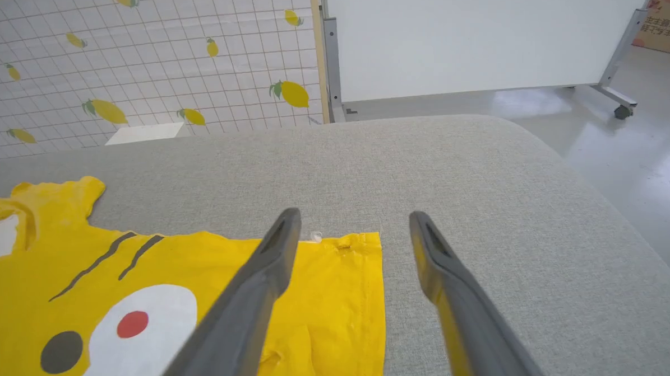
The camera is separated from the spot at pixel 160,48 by 76 cm.
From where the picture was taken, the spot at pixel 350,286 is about 22 cm away.
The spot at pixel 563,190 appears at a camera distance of 30 cm.
